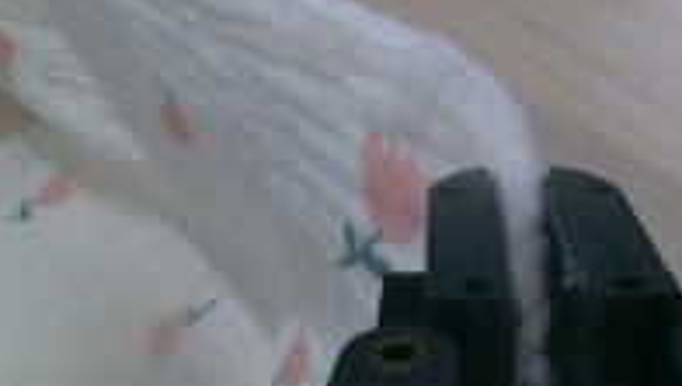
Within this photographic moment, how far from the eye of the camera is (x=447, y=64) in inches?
5.30

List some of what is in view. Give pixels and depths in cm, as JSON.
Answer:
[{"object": "cloth", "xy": [234, 137], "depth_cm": 20.2}]

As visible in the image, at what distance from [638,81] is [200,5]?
0.500 feet

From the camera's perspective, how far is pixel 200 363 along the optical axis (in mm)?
232

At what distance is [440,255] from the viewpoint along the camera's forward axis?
0.279ft

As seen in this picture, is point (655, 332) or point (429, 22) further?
point (429, 22)

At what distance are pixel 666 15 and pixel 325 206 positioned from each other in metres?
0.177

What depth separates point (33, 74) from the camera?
299 mm

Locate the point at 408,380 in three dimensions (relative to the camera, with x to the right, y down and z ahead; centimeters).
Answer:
(0.6, 1.7, 6.7)

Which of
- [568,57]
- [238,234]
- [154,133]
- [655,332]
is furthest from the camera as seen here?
[568,57]

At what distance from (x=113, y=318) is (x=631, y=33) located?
209mm

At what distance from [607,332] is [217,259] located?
185mm

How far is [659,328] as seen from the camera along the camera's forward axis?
74 mm

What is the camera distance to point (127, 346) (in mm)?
247

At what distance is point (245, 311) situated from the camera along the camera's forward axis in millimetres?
237

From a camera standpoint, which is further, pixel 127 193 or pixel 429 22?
pixel 429 22

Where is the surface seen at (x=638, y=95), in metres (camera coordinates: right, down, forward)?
(0.103, -0.034, 0.251)

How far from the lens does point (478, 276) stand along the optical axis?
0.263ft
